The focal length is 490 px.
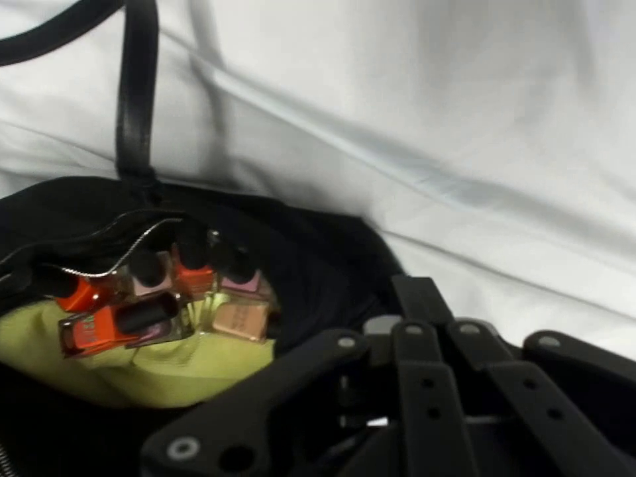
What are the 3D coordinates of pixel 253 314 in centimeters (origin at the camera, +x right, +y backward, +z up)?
(-4.2, -32.0, -5.0)

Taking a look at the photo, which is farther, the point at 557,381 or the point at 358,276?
the point at 358,276

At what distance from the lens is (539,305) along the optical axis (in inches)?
13.84

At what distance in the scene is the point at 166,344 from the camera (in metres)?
0.347

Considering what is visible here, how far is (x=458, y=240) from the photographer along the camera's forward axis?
33.7 cm

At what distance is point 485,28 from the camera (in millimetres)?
261

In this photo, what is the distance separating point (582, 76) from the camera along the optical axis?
0.879ft

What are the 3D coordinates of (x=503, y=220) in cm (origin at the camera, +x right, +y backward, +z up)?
(12.4, -32.4, 1.2)

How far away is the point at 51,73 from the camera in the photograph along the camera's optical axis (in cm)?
30.7

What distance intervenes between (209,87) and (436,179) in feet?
0.503

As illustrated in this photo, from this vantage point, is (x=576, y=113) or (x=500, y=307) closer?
(x=576, y=113)

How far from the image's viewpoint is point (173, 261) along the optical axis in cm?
30.0

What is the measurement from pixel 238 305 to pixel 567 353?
23.3cm

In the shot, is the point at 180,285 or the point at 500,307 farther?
the point at 500,307

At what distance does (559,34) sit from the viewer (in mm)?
258

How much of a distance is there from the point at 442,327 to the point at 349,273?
14.6cm

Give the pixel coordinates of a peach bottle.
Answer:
(240, 319)

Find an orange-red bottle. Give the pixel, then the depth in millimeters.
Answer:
[91, 331], 305 millimeters

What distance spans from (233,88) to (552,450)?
268 millimetres
